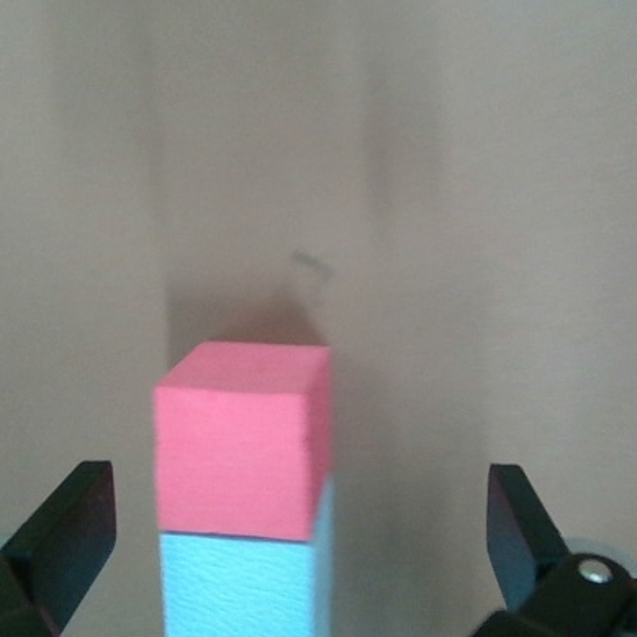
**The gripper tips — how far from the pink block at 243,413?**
About 6.8 cm from the pink block at 243,413.

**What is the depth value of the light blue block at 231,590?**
Maybe 23.7 cm.

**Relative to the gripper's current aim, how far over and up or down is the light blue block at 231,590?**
3.1 cm left and 6.8 cm down to line up with the light blue block at 231,590.

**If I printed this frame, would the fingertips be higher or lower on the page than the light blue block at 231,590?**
The fingertips are higher in the frame.

